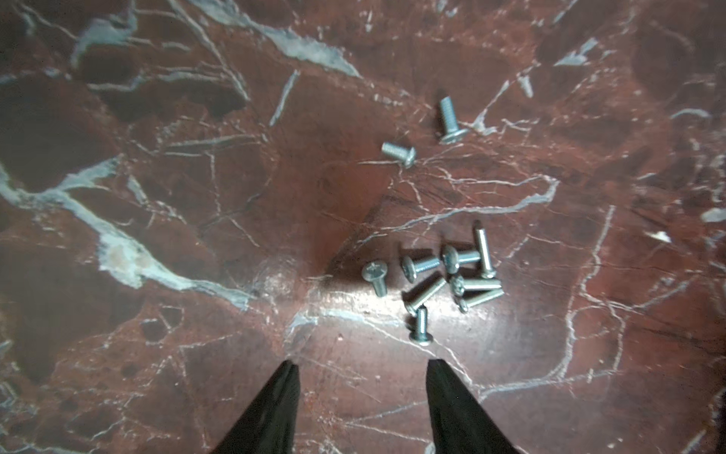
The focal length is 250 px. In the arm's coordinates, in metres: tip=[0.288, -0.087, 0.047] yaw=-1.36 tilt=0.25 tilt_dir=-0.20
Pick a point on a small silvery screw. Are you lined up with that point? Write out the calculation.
Small silvery screw: at (374, 273)
Spot straight below the gripper: (356, 320)
Offset right in the picture ≈ 0.008 m
Offset up in the picture ≈ 0.025 m
Picture right, in the arm's axes = (cos(yaw), sin(yaw)) = (cos(-1.36), sin(-1.36)) = (0.209, -0.978)
Picture up, in the arm's axes = (-sin(yaw), cos(yaw)) = (0.978, 0.209)
Move = offset right × picture right + offset up × picture up = 0.008 × (0.209, -0.978) + 0.025 × (0.978, 0.209) = (0.026, -0.003) m
New position = tip + move = (0.288, -0.087) + (0.026, -0.003) = (0.314, -0.090) m
Length of the move = √(0.026² + (-0.003)²) = 0.026 m
Lined up (within 0.02 m)? 0.026 ≥ 0.02, so no
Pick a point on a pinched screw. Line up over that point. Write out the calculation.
Pinched screw: at (459, 284)
Spot straight below the gripper: (356, 320)
Offset right in the picture ≈ 0.048 m
Offset up in the picture ≈ 0.019 m
Picture right, in the arm's axes = (cos(yaw), sin(yaw)) = (cos(-1.36), sin(-1.36)) = (0.209, -0.978)
Picture up, in the arm's axes = (-sin(yaw), cos(yaw)) = (0.978, 0.209)
Move = offset right × picture right + offset up × picture up = 0.048 × (0.209, -0.978) + 0.019 × (0.978, 0.209) = (0.029, -0.043) m
New position = tip + move = (0.288, -0.087) + (0.029, -0.043) = (0.317, -0.130) m
Length of the move = √(0.029² + (-0.043)²) = 0.052 m
Lined up before moving (within 0.02 m)? 0.052 ≥ 0.02, so no
